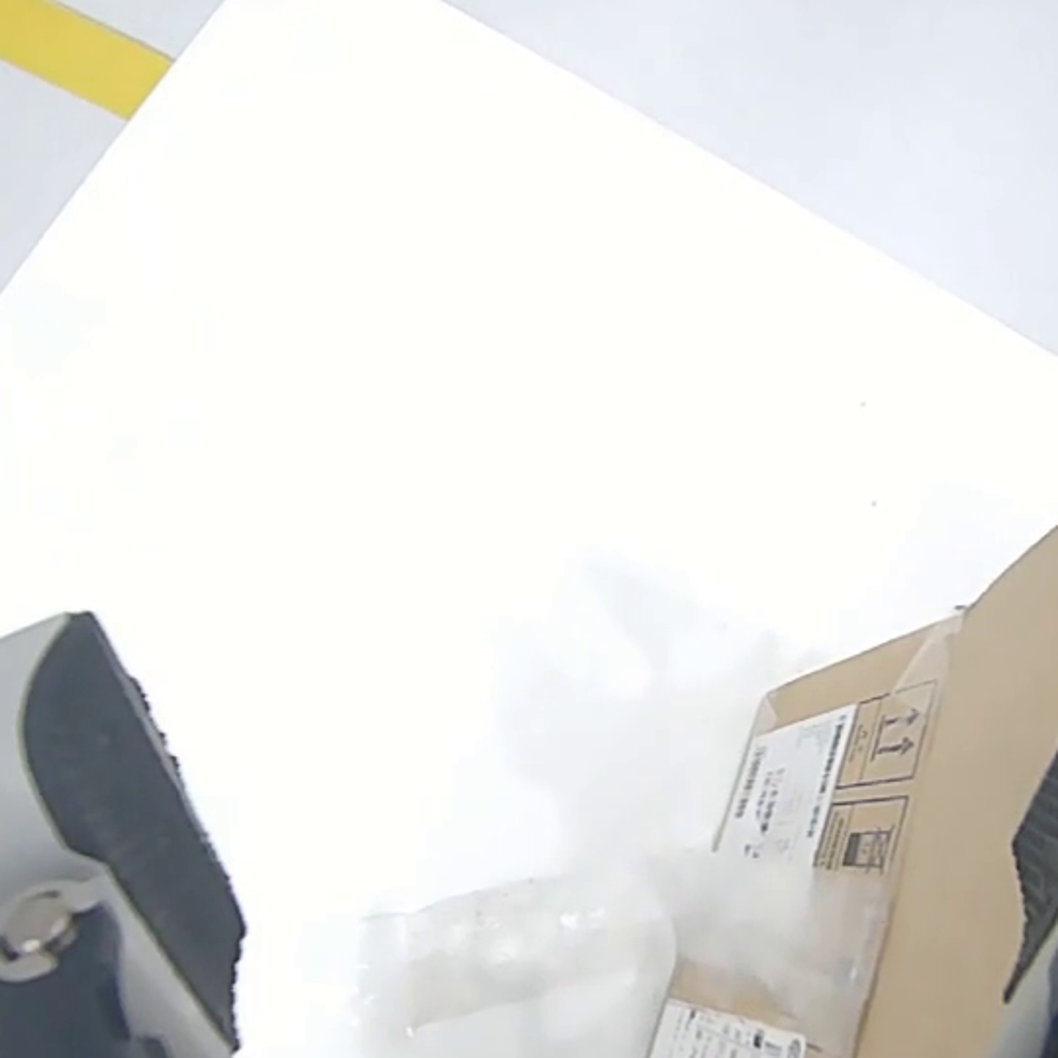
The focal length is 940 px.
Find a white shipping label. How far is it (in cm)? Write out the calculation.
Position in the image: (790, 770)
Opposite edges: (762, 859), (801, 722)
Size in pixels = sqrt((801 - 762)**2 + (859 - 722)**2) = 142 px
Physical size ~ 5.9 cm
Depth = focal length * physical size / size in pixels = 940 * 5.9 / 142 = 39.1 cm
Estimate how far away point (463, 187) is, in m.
0.454
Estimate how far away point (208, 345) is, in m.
0.407
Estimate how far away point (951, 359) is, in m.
0.510
